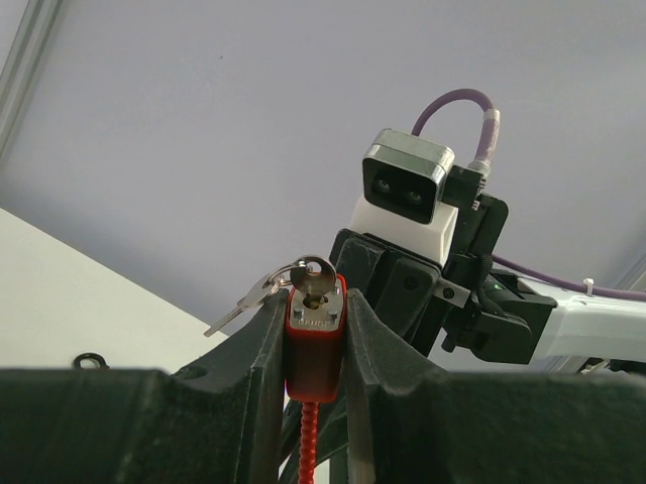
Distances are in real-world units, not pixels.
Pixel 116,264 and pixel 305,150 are 38.7 centimetres apart.
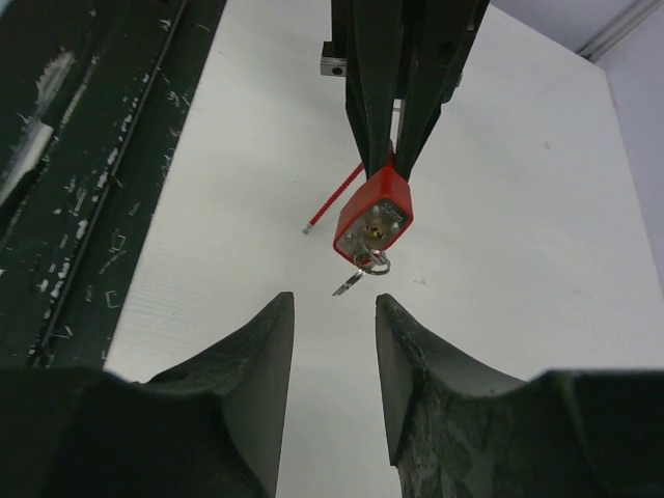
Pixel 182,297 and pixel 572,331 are 45.0 centimetres apart.
